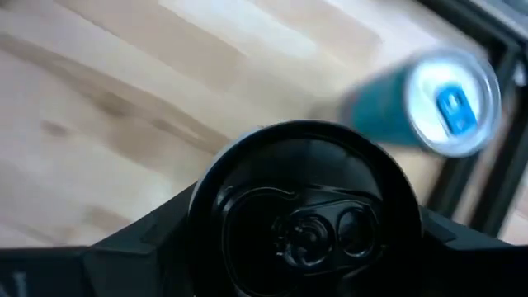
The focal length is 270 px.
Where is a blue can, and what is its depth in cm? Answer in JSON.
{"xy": [450, 104], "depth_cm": 12.7}
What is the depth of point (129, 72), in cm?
23.1
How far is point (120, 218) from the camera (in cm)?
22.7
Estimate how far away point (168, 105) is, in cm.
23.5
